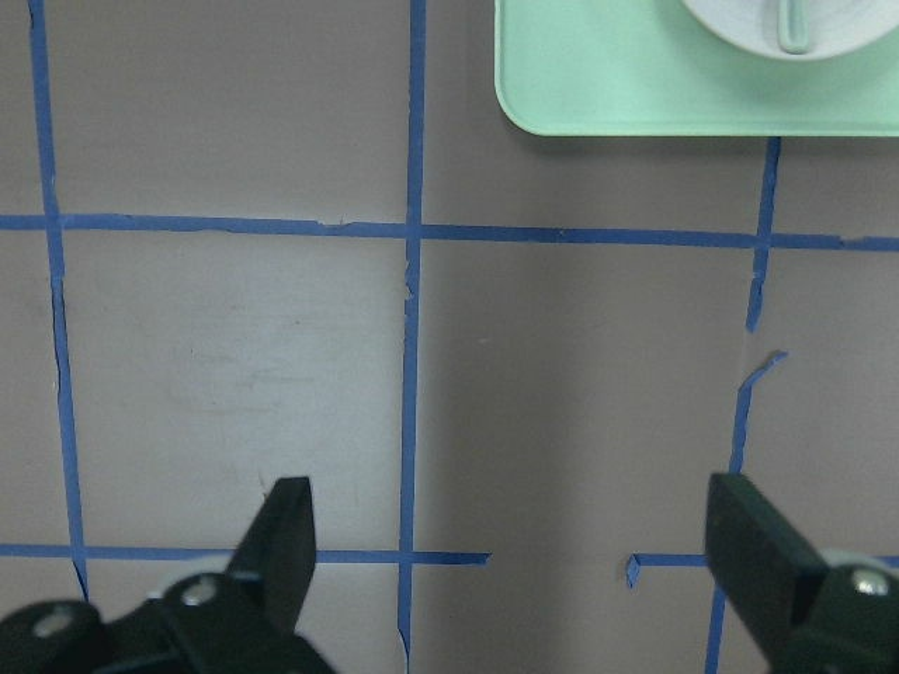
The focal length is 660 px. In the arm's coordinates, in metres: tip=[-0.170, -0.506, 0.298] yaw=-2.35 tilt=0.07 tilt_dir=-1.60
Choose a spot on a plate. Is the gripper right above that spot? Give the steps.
Plate: pixel (844, 27)
Spot straight below the gripper: (465, 322)
Gap right in the image ≈ 0.241 m
Gap up in the image ≈ 0.184 m
Image right, in the arm's axes = (cos(yaw), sin(yaw)) = (cos(-2.35), sin(-2.35)) = (-0.703, -0.711)
Image up, in the arm's axes = (-sin(yaw), cos(yaw)) = (0.711, -0.703)
Move = gap right · image right + gap up · image up = 0.241 · (-0.703, -0.711) + 0.184 · (0.711, -0.703) = (-0.039, -0.301) m
New position = tip + move = (-0.170, -0.506) + (-0.039, -0.301) = (-0.209, -0.807) m
Distance to move = √((-0.039)² + (-0.301)²) = 0.304 m
Lined up (within 0.02 m)? 0.304 ≥ 0.02, so no
